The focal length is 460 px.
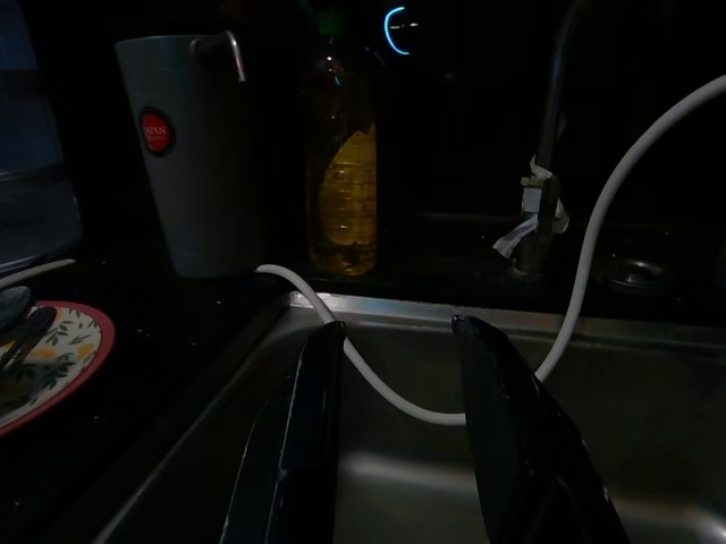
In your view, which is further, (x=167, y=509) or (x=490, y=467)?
(x=167, y=509)

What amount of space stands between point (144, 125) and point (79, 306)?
17.5 cm

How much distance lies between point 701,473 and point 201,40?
58.4 centimetres

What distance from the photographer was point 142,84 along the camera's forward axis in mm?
417

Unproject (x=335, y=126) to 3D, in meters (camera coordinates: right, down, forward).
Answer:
(-0.023, -0.135, 0.444)

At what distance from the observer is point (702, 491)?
0.418 m

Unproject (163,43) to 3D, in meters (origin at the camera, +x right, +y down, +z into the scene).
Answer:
(-0.168, -0.193, 0.398)

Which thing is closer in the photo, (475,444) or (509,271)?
(475,444)

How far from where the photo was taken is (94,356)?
0.336m

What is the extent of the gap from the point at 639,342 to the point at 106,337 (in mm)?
441

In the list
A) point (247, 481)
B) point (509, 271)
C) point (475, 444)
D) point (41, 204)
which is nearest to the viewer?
point (247, 481)

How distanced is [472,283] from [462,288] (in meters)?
0.014

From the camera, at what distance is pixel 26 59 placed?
0.513 metres

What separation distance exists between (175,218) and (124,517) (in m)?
0.277

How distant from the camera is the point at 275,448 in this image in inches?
2.77

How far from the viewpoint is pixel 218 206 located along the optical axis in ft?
1.489

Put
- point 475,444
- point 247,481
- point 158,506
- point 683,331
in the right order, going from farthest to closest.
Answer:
point 683,331 → point 158,506 → point 475,444 → point 247,481

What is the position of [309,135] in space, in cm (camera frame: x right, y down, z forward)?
(-5.0, -13.1, 45.9)

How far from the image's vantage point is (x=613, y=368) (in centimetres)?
40.4

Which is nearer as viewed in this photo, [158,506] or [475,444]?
[475,444]

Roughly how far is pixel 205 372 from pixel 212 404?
0.025 meters

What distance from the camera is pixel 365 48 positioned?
1.491 ft

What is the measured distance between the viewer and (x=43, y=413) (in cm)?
27.8
